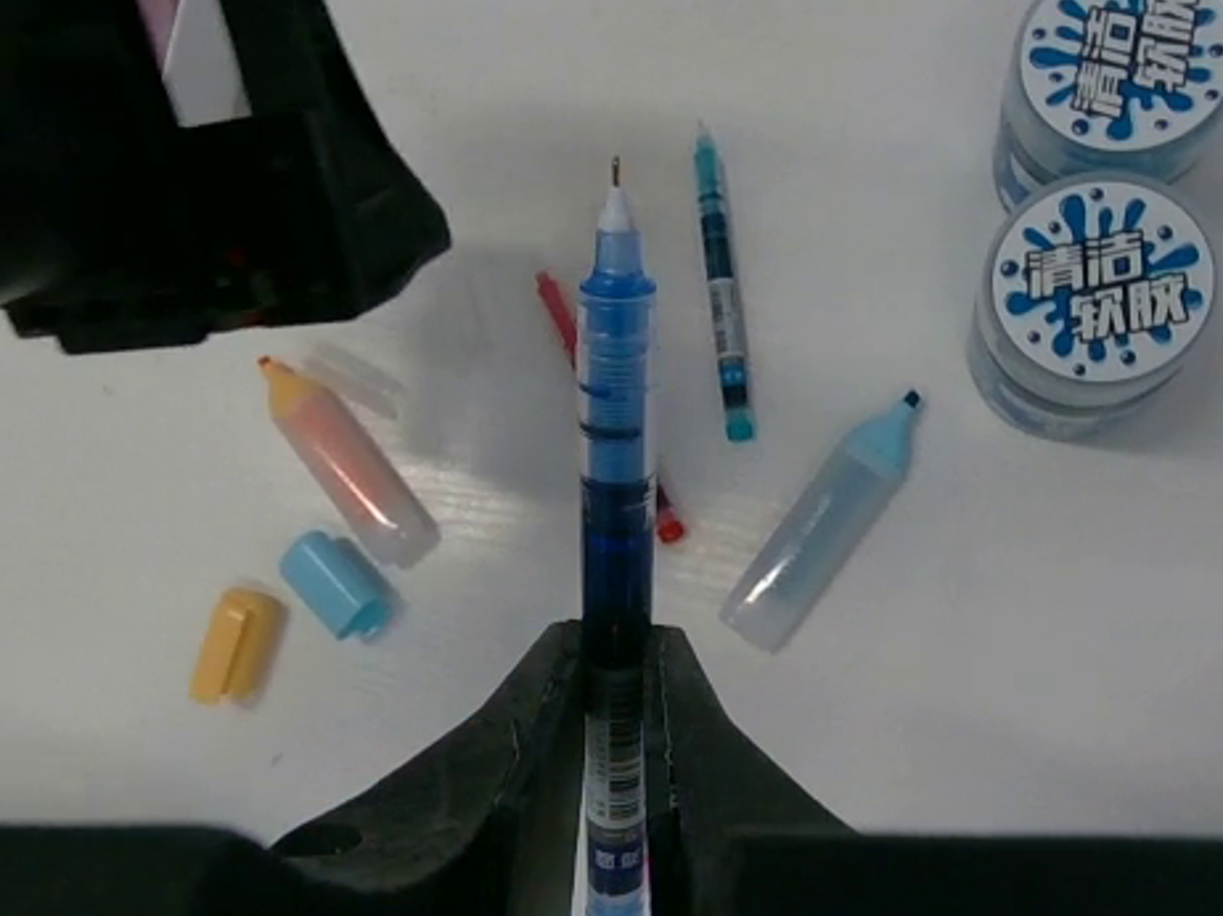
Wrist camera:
Operator: How far should the jaws open to grab the pale blue tube at (x=840, y=504)?
Robot: 1 inch, roughly.
Operator: Give me the width of the orange highlighter at (x=334, y=446), please.
Robot: Approximately 1 inch.
Operator: What length does the light-blue eraser at (x=334, y=578) have?
Robot: 2 inches end to end.
Operator: How wide should I open the fingers to get around the light-blue eraser at (x=334, y=578)?
Robot: Close to 1 inch.
Operator: Quick question, how long is the pale blue tube at (x=840, y=504)?
Robot: It's 4 inches long.
